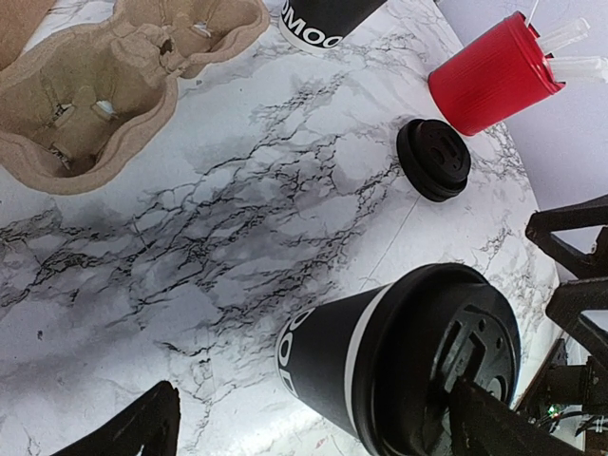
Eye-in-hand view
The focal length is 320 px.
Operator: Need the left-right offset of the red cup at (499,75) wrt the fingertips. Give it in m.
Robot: right: 0.212 metres
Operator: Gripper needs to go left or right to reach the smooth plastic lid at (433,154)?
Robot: right
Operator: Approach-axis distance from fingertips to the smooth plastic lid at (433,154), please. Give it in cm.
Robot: 22.9 centimetres
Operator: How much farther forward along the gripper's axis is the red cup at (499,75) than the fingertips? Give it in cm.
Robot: 27.5 centimetres
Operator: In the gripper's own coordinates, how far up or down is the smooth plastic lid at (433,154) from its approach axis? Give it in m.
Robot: up: 0.038 metres
